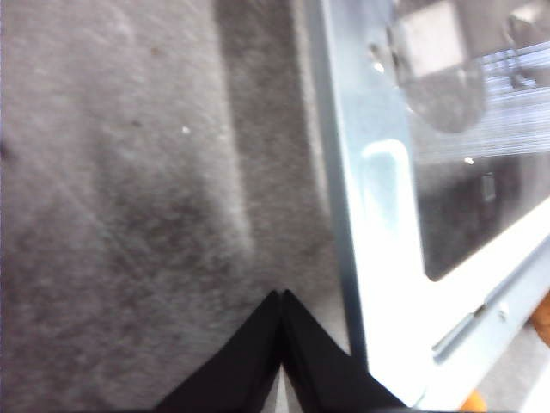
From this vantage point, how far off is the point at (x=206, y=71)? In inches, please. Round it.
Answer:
4 in.
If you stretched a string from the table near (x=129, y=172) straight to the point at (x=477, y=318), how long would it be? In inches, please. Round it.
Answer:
5 in.
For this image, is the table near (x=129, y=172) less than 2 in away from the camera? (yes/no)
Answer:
No.
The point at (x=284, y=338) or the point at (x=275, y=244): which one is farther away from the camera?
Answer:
The point at (x=275, y=244).
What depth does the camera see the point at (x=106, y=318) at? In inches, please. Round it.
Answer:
4 in.
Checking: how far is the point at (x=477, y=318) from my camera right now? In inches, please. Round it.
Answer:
5 in.
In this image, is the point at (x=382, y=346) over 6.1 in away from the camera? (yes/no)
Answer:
No.
